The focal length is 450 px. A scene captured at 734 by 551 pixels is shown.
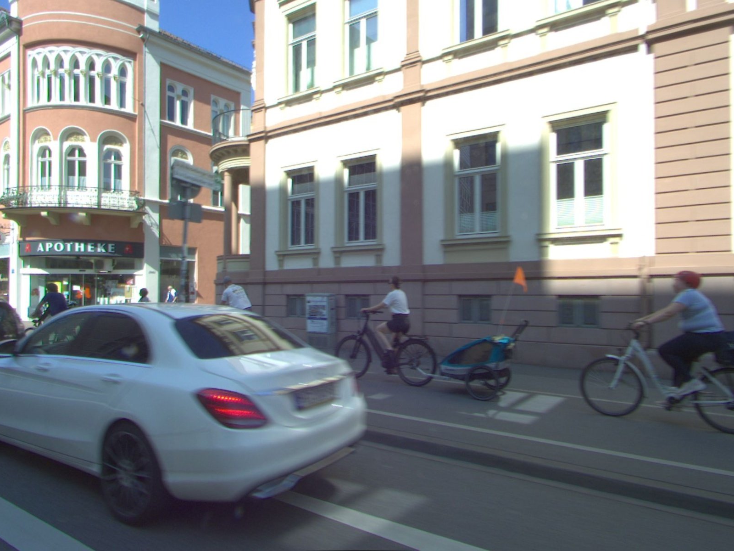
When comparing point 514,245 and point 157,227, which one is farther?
point 157,227

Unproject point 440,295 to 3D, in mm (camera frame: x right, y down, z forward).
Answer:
(1653, 427, 10219)

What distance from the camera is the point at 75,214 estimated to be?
68.0ft

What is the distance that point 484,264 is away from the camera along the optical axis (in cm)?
973

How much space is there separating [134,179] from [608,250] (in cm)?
2132

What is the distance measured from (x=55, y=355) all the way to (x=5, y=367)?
15.3 inches

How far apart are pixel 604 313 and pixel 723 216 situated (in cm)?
237

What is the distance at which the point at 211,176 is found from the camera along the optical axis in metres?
8.06

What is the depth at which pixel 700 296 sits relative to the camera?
5074mm

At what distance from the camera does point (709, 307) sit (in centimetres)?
502

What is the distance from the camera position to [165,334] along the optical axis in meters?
3.24

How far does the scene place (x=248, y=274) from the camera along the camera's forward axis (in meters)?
13.9

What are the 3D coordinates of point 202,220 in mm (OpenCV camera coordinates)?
(-2914, -928, 7899)

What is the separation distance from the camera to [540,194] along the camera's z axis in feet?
30.4

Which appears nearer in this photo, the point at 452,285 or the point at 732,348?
the point at 732,348

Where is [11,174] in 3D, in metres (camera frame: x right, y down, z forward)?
(-18.35, -5.02, 22.86)

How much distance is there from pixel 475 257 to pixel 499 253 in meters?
0.54

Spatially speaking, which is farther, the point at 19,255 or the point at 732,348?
the point at 19,255

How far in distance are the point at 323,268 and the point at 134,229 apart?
14444 millimetres

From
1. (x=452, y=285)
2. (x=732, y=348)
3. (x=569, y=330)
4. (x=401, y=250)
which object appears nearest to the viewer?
(x=732, y=348)

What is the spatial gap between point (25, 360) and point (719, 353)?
6.85 m

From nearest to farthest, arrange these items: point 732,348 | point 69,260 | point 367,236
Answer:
point 732,348, point 367,236, point 69,260

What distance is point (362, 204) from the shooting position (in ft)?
38.1
